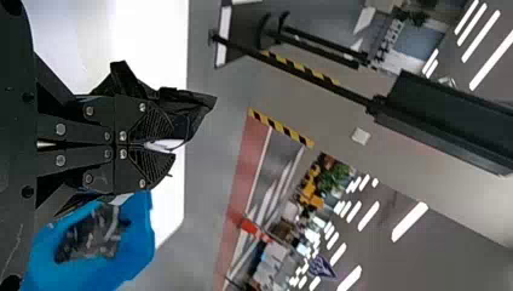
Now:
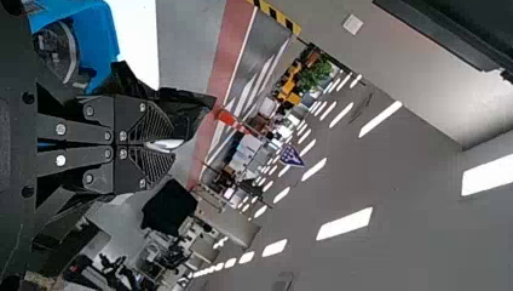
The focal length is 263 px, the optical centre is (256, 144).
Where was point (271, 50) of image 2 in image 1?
[289, 155]
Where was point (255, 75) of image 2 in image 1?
[276, 181]
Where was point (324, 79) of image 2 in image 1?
[345, 179]
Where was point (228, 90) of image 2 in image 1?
[250, 197]
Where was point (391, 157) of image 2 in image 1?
[434, 264]
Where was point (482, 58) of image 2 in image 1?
[494, 164]
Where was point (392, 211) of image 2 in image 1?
out of view
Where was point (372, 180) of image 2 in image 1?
out of view
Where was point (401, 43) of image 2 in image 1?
[410, 149]
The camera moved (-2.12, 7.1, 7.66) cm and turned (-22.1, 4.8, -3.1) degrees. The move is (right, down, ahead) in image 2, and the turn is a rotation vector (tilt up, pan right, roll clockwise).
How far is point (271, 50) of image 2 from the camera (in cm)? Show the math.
Same point in image 1: (289, 155)
Lens distortion: small
Without the rotation = (289, 155) rotated by (22.1, -4.8, 3.1) degrees = (270, 51)
Parallax in x = 270 − 271 = -1 px, too small to triangulate
Depth ≈ 596.0 cm
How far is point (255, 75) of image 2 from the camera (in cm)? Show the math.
Same point in image 1: (276, 181)
Lens distortion: small
Without the rotation = (276, 181) rotated by (22.1, -4.8, 3.1) degrees = (255, 78)
Parallax in y = 78 − 75 = 3 px, too small to triangulate
Depth ≈ 609.2 cm
